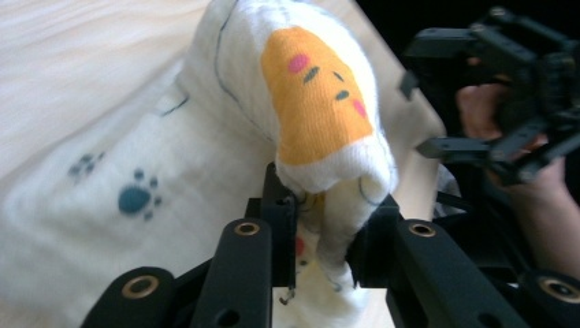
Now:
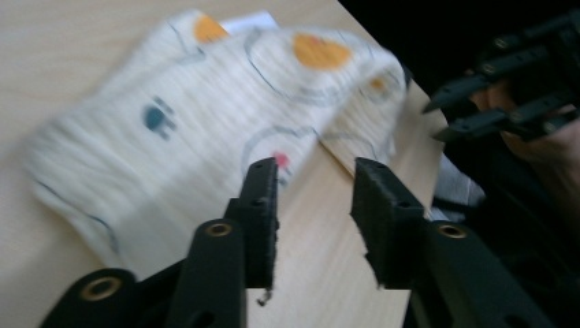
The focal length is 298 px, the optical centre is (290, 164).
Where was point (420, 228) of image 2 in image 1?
on the gripper
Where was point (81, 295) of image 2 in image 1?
on the gripper
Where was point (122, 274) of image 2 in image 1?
on the gripper
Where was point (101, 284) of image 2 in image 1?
on the gripper
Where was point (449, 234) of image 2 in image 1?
on the gripper
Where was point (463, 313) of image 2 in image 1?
on the gripper
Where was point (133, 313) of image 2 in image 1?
on the gripper
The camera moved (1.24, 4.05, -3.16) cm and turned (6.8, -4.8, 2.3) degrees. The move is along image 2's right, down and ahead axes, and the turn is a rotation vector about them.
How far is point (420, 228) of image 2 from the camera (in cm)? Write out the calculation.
Same point in image 1: it moves with the camera, so can't triangulate
Depth by eye ≈ 7.3 cm
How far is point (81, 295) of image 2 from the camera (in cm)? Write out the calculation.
Same point in image 1: it moves with the camera, so can't triangulate
Depth by eye ≈ 5.3 cm
